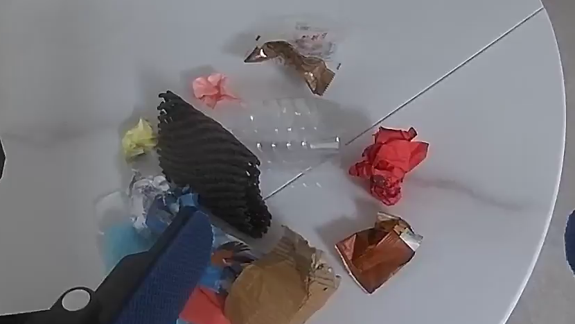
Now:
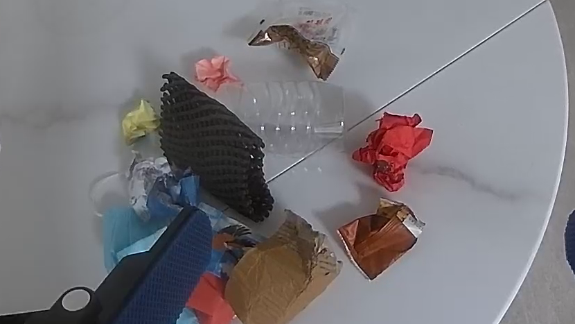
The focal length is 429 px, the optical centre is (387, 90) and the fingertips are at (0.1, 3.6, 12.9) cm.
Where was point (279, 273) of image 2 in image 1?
[278, 289]
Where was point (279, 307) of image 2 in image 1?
[279, 322]
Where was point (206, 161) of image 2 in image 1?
[204, 178]
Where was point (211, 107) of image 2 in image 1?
[207, 125]
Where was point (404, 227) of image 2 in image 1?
[402, 241]
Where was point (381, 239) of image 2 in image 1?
[379, 252]
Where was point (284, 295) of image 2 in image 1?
[283, 310]
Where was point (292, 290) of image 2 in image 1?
[291, 305]
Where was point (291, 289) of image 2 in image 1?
[290, 304]
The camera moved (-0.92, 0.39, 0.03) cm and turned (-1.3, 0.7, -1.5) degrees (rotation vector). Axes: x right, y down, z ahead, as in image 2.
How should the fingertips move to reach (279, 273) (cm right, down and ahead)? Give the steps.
Match in image 1: (278, 289)
Lens distortion: too large to triangulate
Estimated depth ≈ 28.0 cm
Right of the camera ≈ -7.7 cm
Down from the camera ≈ 13.0 cm
Offset = (right, down, depth) - fingertips = (-7.7, 13.0, 28.0) - (0.1, 3.6, 12.9) = (-7.8, 9.4, 15.1) cm
Between the fingers? no
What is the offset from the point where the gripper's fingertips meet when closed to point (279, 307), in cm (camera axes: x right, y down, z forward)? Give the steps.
Match in image 1: (279, 322)
Lens distortion: too large to triangulate
Estimated depth ≈ 27.5 cm
Right of the camera ≈ -7.8 cm
Down from the camera ≈ 15.6 cm
Offset = (right, down, depth) - fingertips = (-7.8, 15.6, 27.5) - (0.1, 3.6, 12.9) = (-7.9, 12.0, 14.6) cm
Between the fingers? no
